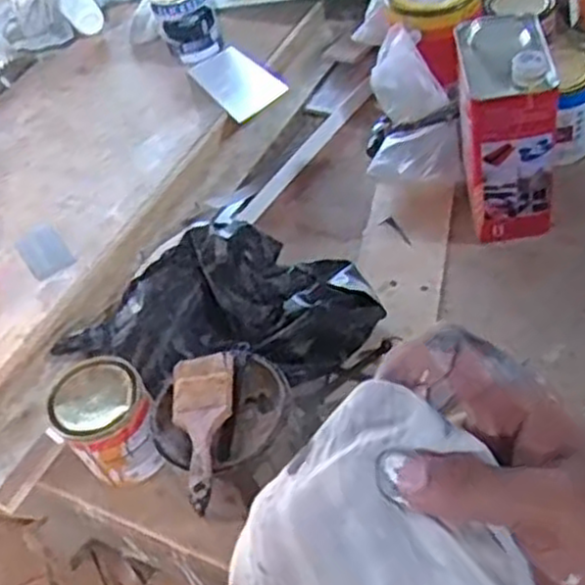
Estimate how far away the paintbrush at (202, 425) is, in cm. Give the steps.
Edges: (209, 354), (202, 516)
True span across the view ≈ 17.0 cm
Apparent span = sqrt((209 - 202)^2 + (516 - 354)^2) = 162 px
Focal length ≈ 770 px
Depth = focal length * true span / apparent span = 770 * 17.0 / 162 = 80.8 cm
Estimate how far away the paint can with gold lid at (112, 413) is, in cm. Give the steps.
Edges: (108, 356), (109, 485)
True span across the view ≈ 15.1 cm
Apparent span = sqrt((109 - 108)^2 + (485 - 356)^2) = 129 px
Depth = focal length * true span / apparent span = 770 * 15.1 / 129 = 90.1 cm
